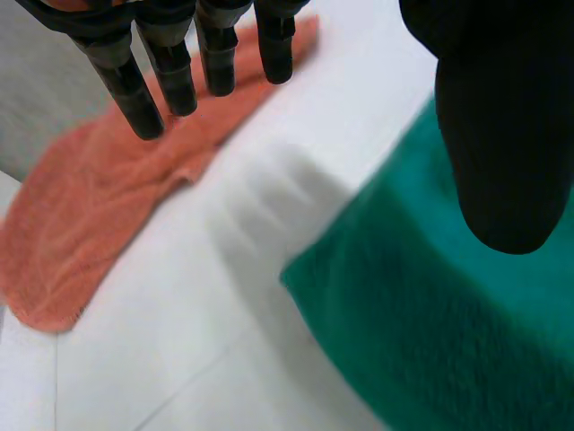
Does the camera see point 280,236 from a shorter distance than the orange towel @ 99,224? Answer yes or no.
yes
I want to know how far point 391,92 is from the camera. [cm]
The camera is 24.7cm from point 391,92.
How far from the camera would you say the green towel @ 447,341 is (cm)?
The depth is 14.4cm.
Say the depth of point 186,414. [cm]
Roughly 18.7cm from the viewpoint.
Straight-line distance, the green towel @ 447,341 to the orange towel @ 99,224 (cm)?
Straight line: 28.0cm.
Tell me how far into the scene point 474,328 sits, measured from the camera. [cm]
14.1cm, roughly.
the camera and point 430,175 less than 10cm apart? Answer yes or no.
no
